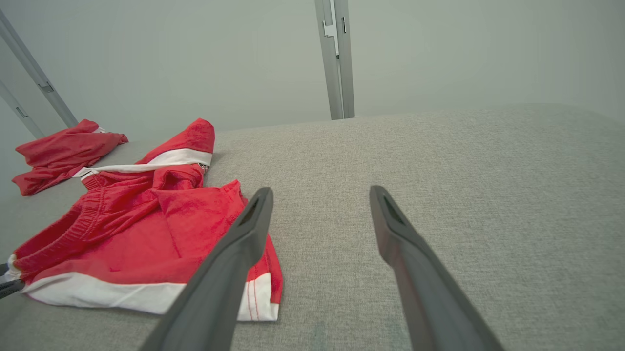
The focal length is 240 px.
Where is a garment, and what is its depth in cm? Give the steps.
Position in the image: (146, 234)
Edges: (71, 304), (213, 129)
Size in pixels = √((213 - 71)² + (304 - 129)²) = 225 px
Real size ≈ 24.0 cm
Depth = focal length · real size / size in pixels = 240 · 24.0 / 225 = 25.6 cm
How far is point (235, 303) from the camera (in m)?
0.07
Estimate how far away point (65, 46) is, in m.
0.72
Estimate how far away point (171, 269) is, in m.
0.18
